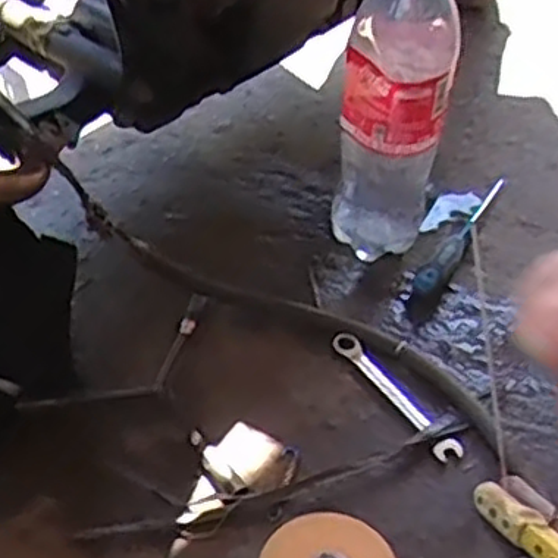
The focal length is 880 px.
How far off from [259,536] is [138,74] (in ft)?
1.302

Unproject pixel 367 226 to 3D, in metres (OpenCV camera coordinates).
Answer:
(0.094, -0.055, 0.937)

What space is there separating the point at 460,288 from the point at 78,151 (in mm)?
459

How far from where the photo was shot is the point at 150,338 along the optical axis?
0.837m

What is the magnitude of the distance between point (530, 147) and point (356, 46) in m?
0.378

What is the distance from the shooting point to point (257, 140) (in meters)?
1.072

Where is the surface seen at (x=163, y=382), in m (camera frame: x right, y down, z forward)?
(-0.106, 0.095, 0.798)

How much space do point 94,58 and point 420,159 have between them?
1.021ft

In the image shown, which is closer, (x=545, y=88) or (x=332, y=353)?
(x=332, y=353)

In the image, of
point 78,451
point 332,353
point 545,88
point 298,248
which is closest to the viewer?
point 78,451

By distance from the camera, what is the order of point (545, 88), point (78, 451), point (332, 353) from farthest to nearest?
point (545, 88) > point (332, 353) > point (78, 451)

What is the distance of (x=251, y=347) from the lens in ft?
2.747

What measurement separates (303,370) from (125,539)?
23.6 cm

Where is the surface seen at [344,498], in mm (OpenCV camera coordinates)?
(55, 185, 734)

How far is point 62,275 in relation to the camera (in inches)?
29.12

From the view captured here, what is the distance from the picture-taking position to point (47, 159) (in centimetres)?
64.8

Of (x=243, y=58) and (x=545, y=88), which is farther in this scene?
(x=545, y=88)

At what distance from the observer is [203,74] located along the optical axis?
2.553 ft

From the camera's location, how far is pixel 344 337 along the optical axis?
0.838 meters

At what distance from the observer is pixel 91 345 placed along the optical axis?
82.0cm

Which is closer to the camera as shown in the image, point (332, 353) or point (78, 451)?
point (78, 451)

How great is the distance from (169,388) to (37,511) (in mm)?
163

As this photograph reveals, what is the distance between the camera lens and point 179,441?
2.487 ft
